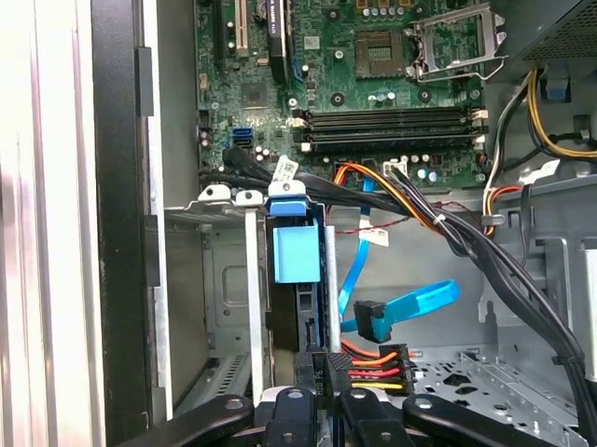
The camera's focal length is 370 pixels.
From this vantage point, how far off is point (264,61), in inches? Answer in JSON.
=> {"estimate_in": 12.3}
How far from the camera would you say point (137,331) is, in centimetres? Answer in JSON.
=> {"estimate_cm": 15.7}
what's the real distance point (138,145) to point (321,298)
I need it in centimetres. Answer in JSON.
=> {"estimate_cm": 10.9}
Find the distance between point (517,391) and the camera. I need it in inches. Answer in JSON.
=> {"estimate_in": 9.4}
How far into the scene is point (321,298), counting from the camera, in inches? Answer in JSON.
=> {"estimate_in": 7.1}
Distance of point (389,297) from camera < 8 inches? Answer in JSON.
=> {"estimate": false}
